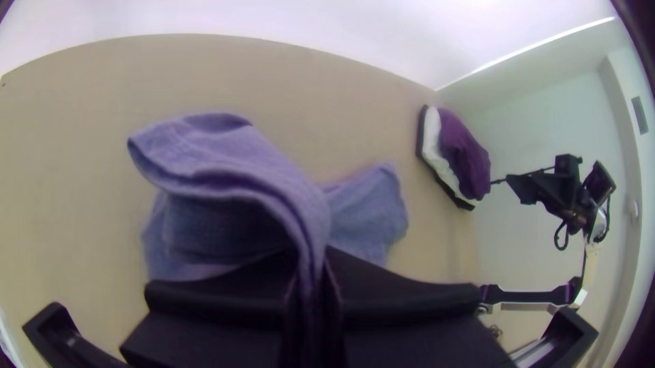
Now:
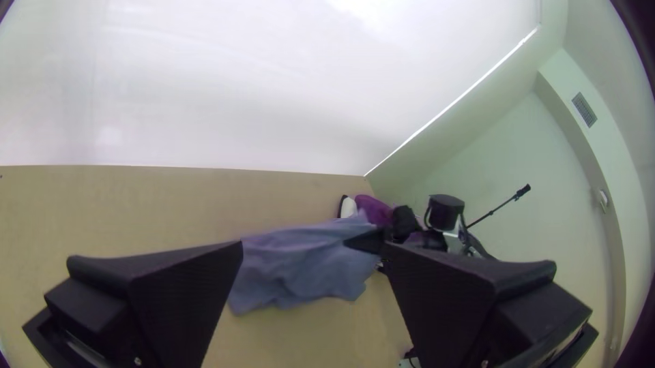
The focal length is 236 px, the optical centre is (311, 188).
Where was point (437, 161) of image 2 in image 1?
[494, 100]
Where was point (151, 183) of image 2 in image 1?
[211, 51]
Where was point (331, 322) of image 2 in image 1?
[405, 245]
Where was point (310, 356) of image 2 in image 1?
hidden
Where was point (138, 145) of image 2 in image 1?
[189, 18]
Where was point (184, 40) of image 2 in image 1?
out of view
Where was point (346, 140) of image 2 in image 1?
[425, 49]
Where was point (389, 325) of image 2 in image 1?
[448, 258]
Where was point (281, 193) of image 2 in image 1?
[365, 86]
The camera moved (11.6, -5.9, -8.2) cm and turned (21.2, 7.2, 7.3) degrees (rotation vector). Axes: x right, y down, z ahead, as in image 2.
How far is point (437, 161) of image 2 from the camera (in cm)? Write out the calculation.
Match in image 1: (494, 100)
Lens distortion: too large to triangulate
Estimated depth ≈ 169.2 cm
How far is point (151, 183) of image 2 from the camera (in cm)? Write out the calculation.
Match in image 1: (211, 51)
Lens distortion: too large to triangulate
Estimated depth ≈ 39.6 cm
